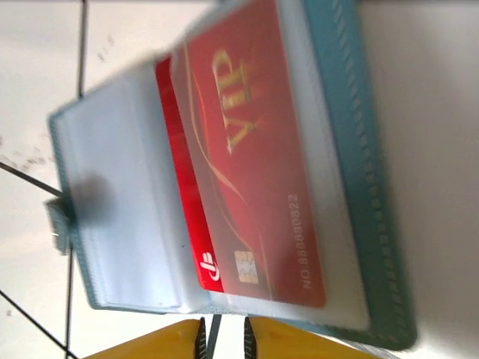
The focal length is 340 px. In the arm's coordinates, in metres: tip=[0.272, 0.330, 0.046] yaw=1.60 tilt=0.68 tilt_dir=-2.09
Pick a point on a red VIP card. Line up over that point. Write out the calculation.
Red VIP card: pixel (232, 88)
Where the gripper would land: (260, 309)
Gap right in the picture ≈ -0.005 m
Gap up in the picture ≈ 0.068 m
Picture right, in the arm's axes = (cos(yaw), sin(yaw)) = (cos(1.60), sin(1.60)) = (-0.029, 1.000)
Picture up, in the arm's axes = (-sin(yaw), cos(yaw)) = (-1.000, -0.029)
Move = gap right × picture right + gap up × picture up = -0.005 × (-0.029, 1.000) + 0.068 × (-1.000, -0.029) = (-0.068, -0.007) m
Goal = tip + move = (0.272, 0.330) + (-0.068, -0.007) = (0.204, 0.323) m
Distance to move = √((-0.068)² + (-0.007)²) = 0.068 m
Lined up to begin with (within 0.02 m)? 0.068 ≥ 0.02, so no
